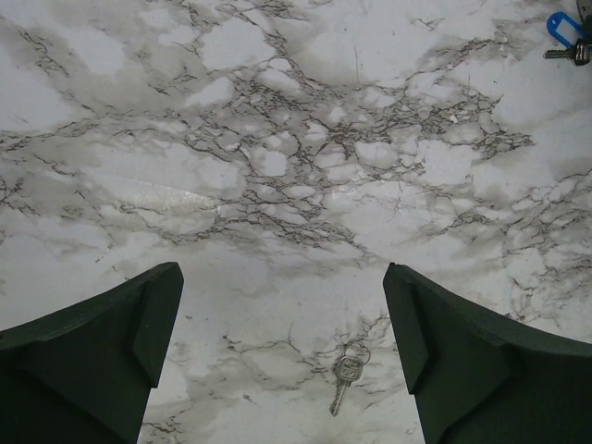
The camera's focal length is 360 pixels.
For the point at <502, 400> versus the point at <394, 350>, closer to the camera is the point at <502, 400>.
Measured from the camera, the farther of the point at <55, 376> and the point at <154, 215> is the point at <154, 215>.
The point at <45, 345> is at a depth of 2.8 in.
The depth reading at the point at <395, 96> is 12.5 in.
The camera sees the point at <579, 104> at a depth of 14.2 in.
